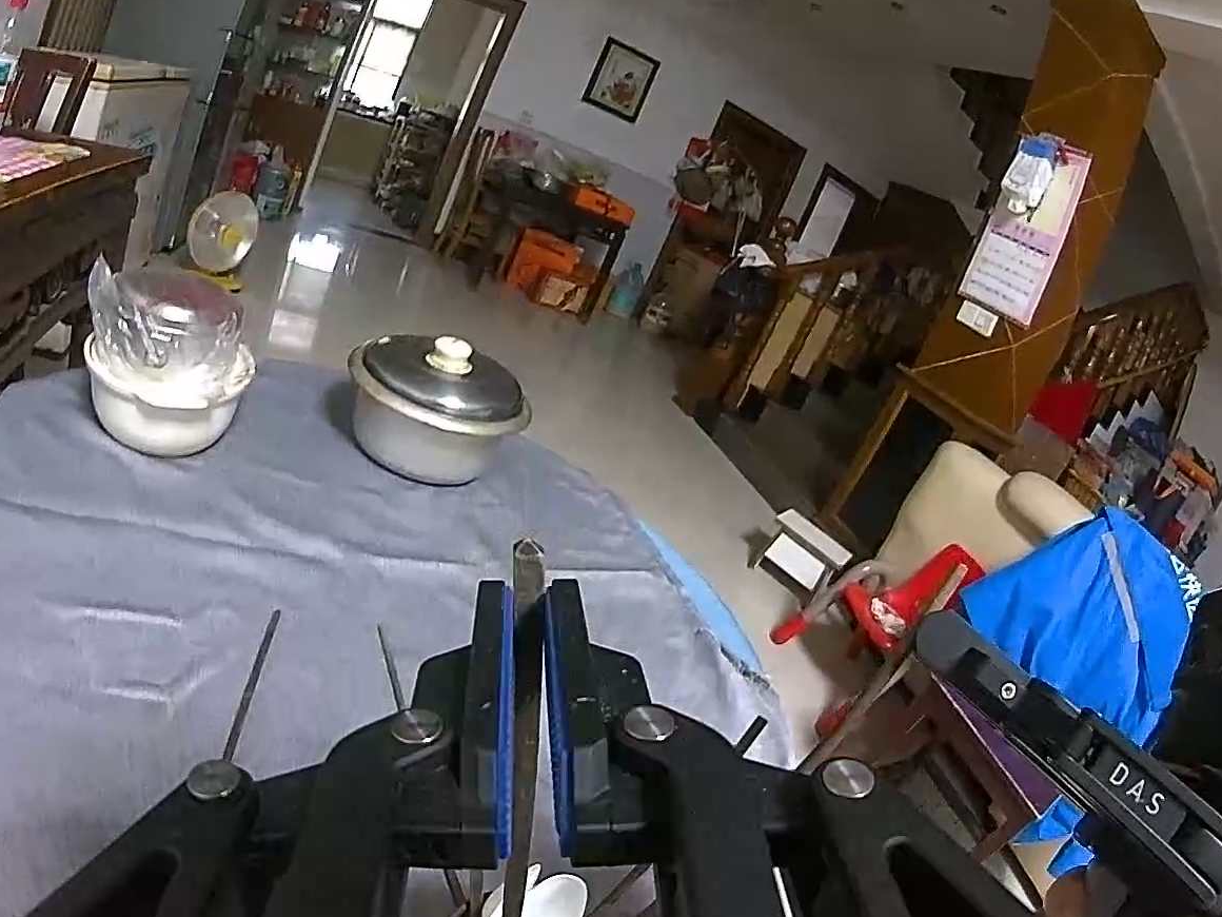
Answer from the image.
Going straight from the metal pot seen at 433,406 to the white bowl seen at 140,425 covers 30.1 centimeters.
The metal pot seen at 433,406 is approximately 19.9 centimeters in width.
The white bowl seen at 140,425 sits 53.1 centimeters from the camera.
